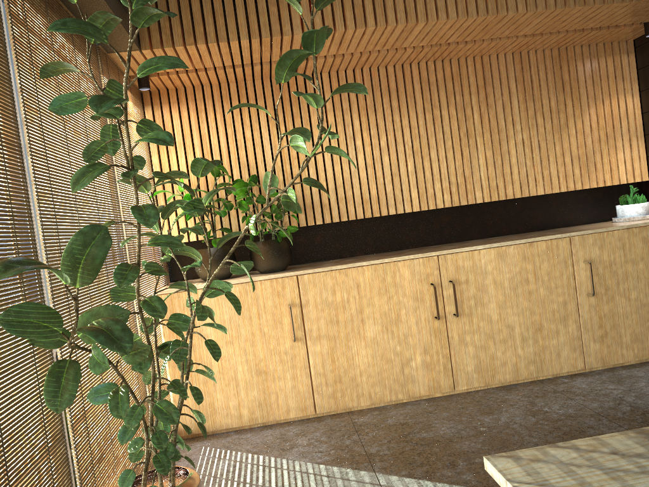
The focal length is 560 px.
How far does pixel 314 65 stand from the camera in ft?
8.97

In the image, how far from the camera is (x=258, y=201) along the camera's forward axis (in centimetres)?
485

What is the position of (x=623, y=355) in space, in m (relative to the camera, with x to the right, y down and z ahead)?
(2.71, 1.01, 5.09)

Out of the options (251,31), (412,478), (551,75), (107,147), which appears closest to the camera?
(107,147)

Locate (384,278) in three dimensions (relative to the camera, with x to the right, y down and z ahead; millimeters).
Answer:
(516, 298, 4846)

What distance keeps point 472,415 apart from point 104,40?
3703 mm

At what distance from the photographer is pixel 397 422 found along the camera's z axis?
4475 mm

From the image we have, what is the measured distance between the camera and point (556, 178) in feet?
18.4

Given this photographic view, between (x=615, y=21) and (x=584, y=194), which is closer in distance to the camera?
(x=615, y=21)

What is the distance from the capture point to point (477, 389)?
4986 mm

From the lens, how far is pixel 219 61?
4589 millimetres

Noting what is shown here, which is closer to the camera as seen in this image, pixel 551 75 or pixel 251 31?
pixel 251 31

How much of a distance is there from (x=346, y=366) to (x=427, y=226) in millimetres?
1731

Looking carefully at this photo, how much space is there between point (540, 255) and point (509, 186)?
893mm

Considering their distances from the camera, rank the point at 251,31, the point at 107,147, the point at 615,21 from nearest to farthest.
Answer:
the point at 107,147 < the point at 251,31 < the point at 615,21

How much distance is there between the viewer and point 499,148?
555 cm

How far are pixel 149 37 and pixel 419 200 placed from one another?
2.84 metres

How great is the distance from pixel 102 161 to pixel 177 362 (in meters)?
1.49

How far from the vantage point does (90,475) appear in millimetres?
2664

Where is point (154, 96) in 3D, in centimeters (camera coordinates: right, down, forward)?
(-157, -136, 520)

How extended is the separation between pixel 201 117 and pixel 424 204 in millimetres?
2282

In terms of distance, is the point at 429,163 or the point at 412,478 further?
the point at 429,163

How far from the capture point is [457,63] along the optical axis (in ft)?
18.0
